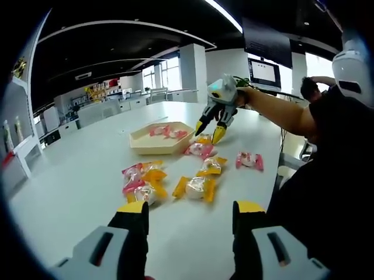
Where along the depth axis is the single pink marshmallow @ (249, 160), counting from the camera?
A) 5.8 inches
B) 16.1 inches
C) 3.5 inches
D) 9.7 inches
D)
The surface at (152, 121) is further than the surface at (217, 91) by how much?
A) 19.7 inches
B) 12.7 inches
B)
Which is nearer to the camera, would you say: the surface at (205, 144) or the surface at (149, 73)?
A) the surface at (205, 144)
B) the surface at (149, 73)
A)
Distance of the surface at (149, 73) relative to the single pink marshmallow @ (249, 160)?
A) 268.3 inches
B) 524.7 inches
A)
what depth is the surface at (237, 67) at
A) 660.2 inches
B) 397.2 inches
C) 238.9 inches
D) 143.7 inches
D)
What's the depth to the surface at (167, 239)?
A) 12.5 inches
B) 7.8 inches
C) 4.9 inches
C)
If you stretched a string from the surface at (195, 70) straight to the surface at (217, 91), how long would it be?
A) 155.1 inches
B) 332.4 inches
A)
